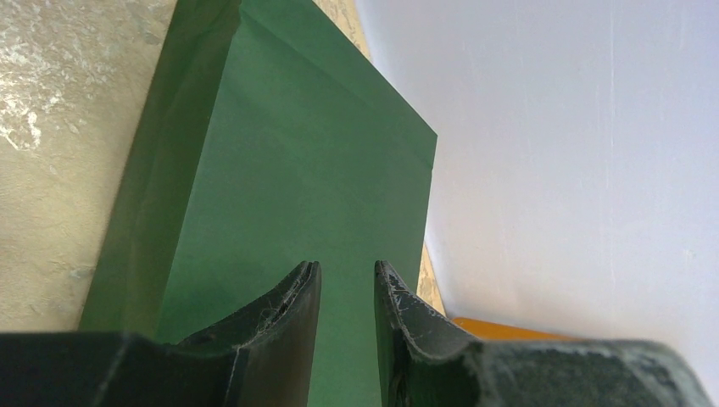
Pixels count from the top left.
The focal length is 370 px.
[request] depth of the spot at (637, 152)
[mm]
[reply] Looks like 364 millimeters.
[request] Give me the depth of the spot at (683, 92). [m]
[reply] Looks like 0.321 meters.
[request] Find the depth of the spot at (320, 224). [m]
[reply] 0.229 meters, roughly.
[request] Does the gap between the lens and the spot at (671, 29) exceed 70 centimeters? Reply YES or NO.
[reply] NO
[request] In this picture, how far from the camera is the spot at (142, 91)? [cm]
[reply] I'd say 22.3 centimeters.
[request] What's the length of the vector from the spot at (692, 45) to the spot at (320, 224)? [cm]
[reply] They're about 34.4 centimeters apart.
